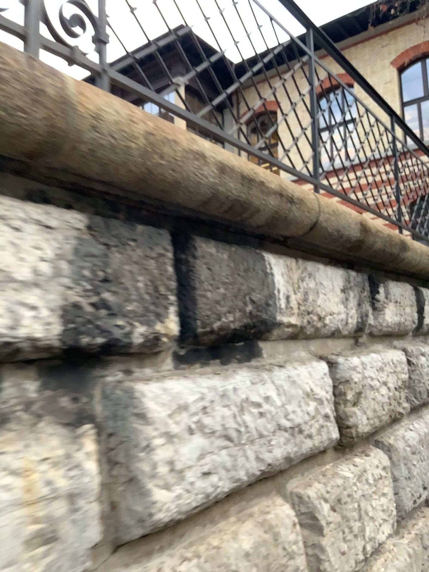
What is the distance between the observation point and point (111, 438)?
3.57 ft

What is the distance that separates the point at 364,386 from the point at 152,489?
1.35 meters

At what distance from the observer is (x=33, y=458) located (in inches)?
35.4

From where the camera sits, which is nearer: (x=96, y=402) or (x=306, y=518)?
(x=96, y=402)

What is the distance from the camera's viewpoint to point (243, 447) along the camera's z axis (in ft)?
4.56

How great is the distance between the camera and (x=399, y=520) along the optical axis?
7.52ft

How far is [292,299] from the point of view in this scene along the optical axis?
1863 mm

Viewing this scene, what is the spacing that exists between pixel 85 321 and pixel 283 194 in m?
0.86

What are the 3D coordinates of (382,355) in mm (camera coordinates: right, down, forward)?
(862, 386, 2455)

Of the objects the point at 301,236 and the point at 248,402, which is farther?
the point at 301,236

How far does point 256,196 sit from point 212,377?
57 cm

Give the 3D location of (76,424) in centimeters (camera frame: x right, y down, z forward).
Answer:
(-29, 30, 100)

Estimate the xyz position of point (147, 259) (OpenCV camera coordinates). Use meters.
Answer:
(-0.17, -0.05, 1.25)

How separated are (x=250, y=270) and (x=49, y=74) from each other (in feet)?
3.00

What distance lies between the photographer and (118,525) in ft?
3.42

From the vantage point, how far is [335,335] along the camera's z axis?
223 cm

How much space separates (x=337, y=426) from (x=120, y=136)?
1.54m

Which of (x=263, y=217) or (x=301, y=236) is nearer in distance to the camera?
(x=263, y=217)

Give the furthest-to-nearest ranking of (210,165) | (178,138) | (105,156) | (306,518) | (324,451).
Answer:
(324,451)
(306,518)
(210,165)
(178,138)
(105,156)

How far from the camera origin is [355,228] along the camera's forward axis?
7.07ft

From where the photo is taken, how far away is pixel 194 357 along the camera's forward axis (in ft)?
4.70

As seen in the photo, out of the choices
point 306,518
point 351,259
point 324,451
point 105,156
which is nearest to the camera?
point 105,156

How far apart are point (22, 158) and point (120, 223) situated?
0.29 metres
